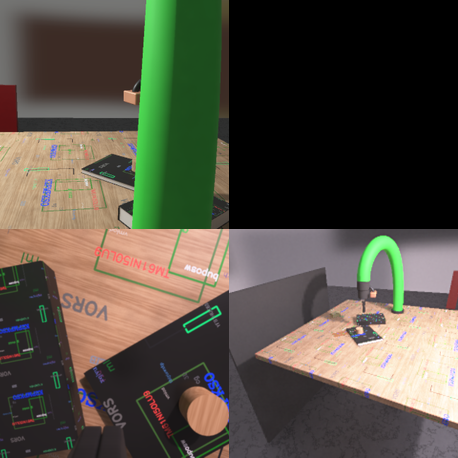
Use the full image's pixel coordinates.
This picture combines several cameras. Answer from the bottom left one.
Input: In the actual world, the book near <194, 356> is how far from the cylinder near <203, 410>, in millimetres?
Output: approx. 54 millimetres
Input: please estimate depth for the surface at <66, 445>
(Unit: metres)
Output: approx. 0.178 metres
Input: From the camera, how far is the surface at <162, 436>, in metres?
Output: approx. 0.188 metres
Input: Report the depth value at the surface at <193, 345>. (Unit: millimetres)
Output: approx. 182 millimetres
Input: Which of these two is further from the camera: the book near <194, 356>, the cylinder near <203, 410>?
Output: the book
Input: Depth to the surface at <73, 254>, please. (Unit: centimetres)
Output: approx. 20.1 centimetres
